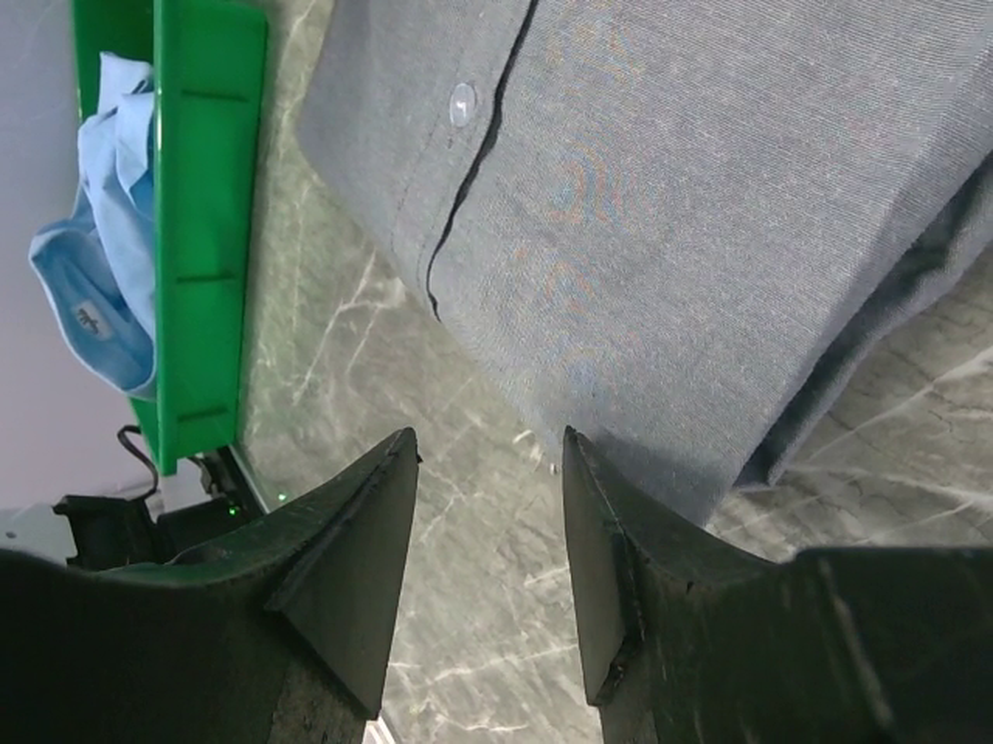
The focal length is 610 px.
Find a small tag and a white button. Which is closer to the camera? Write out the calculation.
Small tag: pixel (90, 321), depth ≈ 48.3 cm
White button: pixel (463, 96), depth ≈ 17.0 cm
Depths: 17.0 < 48.3
Closer: white button
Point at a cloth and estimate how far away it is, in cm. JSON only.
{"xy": [688, 202], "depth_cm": 12.8}
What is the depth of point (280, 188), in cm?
38.4
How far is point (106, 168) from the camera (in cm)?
42.6
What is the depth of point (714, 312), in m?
0.125
